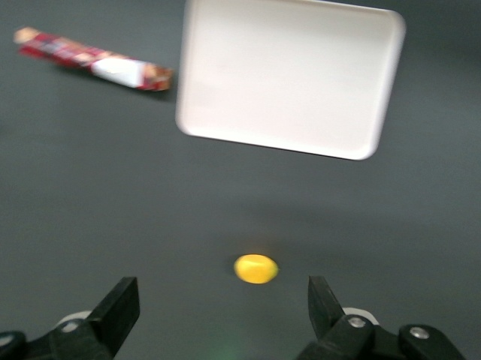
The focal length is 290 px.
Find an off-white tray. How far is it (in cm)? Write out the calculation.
Pixel: (290, 74)
Opposite edges: (181, 58), (392, 88)
Apparent span = sqrt((392 - 181)**2 + (88 - 58)**2) = 213 px
Real span ~ 39.6 cm
Distance = focal length * real span / apparent span = 290 * 39.6 / 213 = 53.9 cm
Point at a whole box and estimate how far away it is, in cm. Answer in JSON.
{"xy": [90, 60], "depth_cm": 51.3}
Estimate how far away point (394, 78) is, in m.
0.53
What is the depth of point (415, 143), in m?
0.55
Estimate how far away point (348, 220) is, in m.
0.59
